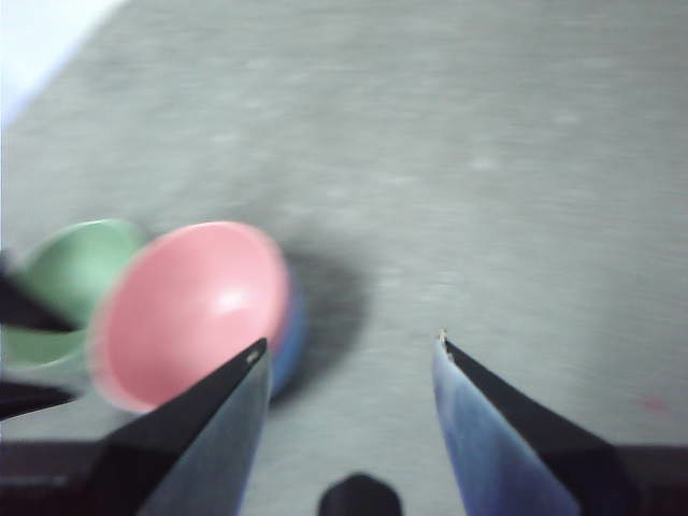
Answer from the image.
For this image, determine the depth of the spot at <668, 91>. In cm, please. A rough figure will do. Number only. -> 44
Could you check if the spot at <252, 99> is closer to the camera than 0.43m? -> no
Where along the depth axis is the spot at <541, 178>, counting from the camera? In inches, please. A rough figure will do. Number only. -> 17
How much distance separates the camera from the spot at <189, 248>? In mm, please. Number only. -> 391
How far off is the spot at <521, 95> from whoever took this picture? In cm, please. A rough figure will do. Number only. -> 49
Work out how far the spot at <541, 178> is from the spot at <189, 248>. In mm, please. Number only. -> 304
